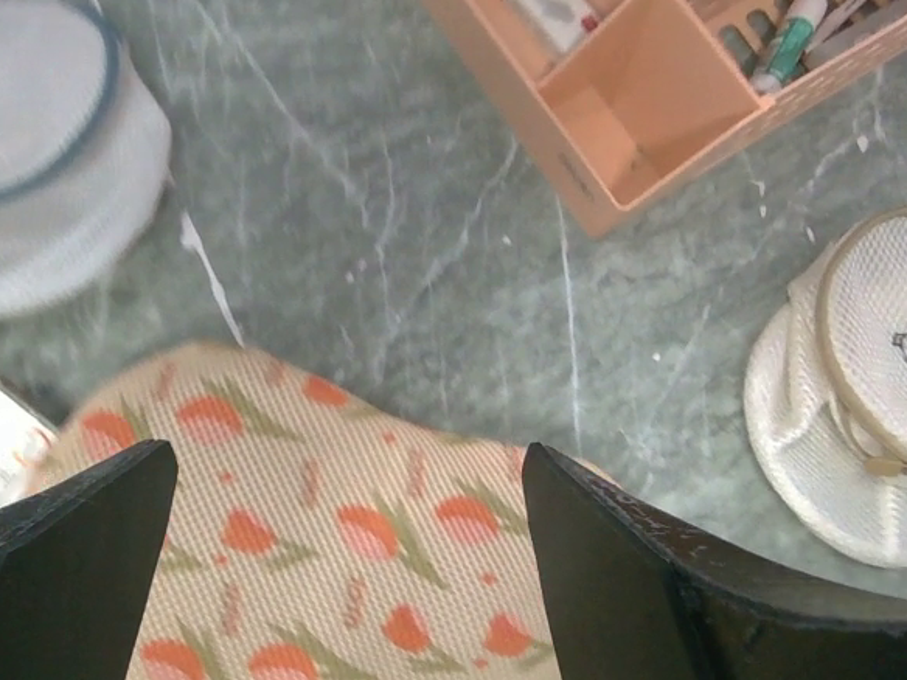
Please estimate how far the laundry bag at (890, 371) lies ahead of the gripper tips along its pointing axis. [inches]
6.0 in
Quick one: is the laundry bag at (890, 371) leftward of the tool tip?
no
